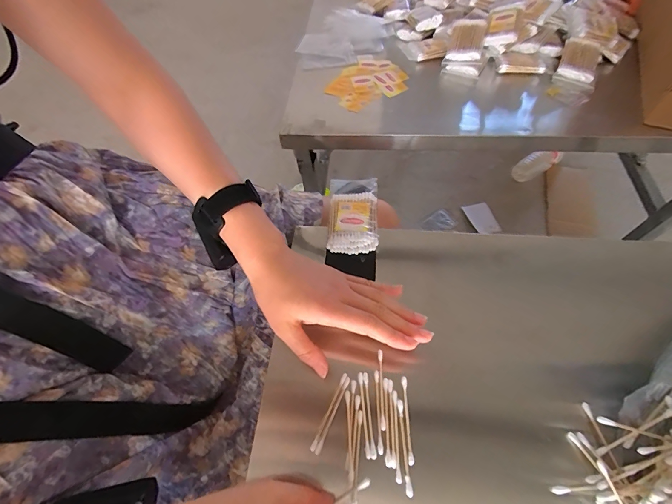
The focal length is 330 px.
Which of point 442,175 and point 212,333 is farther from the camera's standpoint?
point 442,175

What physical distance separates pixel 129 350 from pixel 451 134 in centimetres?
52.5

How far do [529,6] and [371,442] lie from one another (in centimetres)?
73.7

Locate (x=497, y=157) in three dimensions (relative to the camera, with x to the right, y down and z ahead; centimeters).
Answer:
(53.0, -31.0, 108.0)

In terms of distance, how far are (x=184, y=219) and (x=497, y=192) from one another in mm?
988

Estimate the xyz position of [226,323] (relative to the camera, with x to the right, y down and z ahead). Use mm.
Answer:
(-141, 92, 423)

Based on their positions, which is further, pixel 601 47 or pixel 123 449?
pixel 601 47

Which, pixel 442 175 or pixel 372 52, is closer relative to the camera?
pixel 372 52

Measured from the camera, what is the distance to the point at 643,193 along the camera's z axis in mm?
747

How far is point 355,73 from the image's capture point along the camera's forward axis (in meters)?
0.606

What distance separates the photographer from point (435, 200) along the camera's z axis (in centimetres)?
107.9

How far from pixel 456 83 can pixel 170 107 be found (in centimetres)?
49.6

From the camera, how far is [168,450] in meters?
0.356

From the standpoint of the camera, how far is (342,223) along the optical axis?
0.403 meters

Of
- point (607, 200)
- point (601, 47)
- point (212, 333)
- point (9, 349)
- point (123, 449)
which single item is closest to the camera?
point (9, 349)

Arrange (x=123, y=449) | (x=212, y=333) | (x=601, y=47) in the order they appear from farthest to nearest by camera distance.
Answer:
(x=601, y=47)
(x=212, y=333)
(x=123, y=449)

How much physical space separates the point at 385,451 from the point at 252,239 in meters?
0.225

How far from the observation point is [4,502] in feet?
0.853

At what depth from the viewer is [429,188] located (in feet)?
3.565

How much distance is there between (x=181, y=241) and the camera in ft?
1.244

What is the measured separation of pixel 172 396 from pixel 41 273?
188 millimetres

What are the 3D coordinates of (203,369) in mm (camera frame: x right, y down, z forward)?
(-172, 152, 426)

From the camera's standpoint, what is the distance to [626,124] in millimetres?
509
